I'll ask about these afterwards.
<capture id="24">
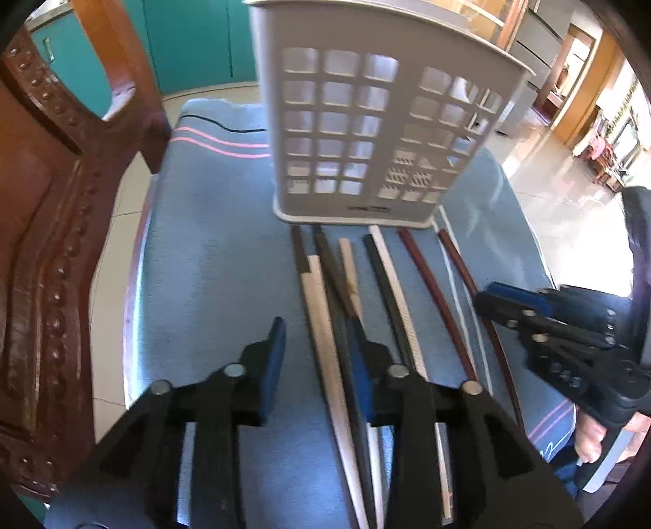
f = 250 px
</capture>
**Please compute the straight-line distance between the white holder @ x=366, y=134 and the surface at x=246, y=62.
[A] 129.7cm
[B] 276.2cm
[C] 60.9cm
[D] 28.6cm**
[A] 129.7cm

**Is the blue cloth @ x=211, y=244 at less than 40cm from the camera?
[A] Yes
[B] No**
[A] Yes

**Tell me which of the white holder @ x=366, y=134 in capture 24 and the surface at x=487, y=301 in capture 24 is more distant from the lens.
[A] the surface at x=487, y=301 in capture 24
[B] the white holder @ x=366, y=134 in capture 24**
[A] the surface at x=487, y=301 in capture 24

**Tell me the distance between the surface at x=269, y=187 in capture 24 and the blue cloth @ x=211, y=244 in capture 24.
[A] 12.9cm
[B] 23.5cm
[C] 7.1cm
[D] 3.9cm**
[C] 7.1cm

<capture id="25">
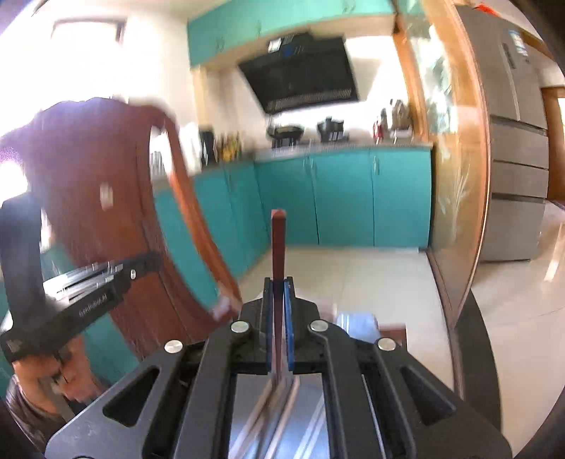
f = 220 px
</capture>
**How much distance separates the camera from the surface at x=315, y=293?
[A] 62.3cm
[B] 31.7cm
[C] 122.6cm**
[C] 122.6cm

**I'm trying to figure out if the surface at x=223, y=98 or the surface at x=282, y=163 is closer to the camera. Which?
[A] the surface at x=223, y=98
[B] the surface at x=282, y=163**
[B] the surface at x=282, y=163

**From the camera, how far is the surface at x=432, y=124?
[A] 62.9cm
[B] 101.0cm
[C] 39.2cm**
[B] 101.0cm

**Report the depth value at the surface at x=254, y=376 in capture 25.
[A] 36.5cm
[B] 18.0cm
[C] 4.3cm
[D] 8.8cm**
[A] 36.5cm

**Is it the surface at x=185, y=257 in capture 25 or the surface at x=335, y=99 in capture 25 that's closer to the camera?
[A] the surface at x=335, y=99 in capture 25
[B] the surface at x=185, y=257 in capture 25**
[B] the surface at x=185, y=257 in capture 25

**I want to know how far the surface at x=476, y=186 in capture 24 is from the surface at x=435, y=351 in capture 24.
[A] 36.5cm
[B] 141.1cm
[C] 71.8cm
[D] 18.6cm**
[D] 18.6cm

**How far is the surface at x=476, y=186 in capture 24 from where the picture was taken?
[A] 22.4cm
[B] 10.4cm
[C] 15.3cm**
[A] 22.4cm

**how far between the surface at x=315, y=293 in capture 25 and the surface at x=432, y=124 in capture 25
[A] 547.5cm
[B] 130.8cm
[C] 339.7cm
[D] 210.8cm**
[B] 130.8cm

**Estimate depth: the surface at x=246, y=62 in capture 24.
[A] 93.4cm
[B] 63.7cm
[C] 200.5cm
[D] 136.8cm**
[A] 93.4cm

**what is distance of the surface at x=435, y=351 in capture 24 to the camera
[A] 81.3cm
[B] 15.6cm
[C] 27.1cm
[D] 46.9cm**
[B] 15.6cm

